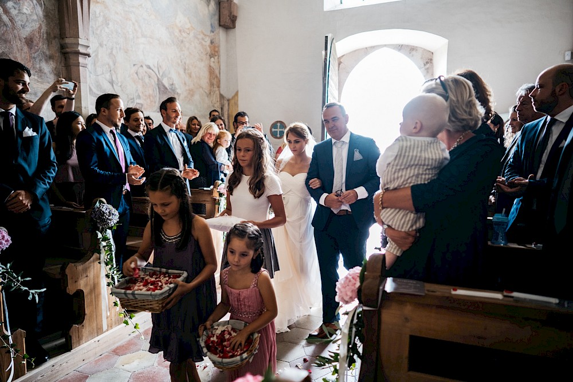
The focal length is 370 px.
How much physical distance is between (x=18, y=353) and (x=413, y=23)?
30.0ft

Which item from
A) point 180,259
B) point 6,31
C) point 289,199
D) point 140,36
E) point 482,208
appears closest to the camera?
point 482,208

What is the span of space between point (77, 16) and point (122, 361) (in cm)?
515

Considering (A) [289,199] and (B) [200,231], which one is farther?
(A) [289,199]

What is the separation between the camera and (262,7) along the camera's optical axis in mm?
9766

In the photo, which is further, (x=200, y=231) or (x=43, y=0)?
(x=43, y=0)

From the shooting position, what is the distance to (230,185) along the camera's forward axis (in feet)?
9.63

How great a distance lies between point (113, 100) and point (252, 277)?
257 centimetres

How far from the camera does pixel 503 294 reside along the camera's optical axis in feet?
4.10

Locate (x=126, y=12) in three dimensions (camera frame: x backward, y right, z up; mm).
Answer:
(-6930, -2987, 3346)

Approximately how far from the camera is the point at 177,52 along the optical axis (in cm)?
845

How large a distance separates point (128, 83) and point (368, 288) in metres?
6.95

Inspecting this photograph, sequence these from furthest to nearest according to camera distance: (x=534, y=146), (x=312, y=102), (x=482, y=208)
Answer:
(x=312, y=102) > (x=534, y=146) > (x=482, y=208)

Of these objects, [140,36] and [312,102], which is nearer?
[140,36]

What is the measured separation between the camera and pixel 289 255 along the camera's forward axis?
12.2 feet

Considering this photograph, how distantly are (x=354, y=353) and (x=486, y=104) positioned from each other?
1323mm

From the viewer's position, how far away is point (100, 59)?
6.31 metres

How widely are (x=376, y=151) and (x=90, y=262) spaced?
2.60 m

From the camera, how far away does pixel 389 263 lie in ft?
5.71

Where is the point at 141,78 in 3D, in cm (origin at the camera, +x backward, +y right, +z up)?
(-730, -286, 222)

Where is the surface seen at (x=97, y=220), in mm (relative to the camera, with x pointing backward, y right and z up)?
(-3055, -1558, -241)

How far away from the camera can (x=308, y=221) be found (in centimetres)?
376

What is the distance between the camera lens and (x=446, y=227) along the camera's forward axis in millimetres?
1615
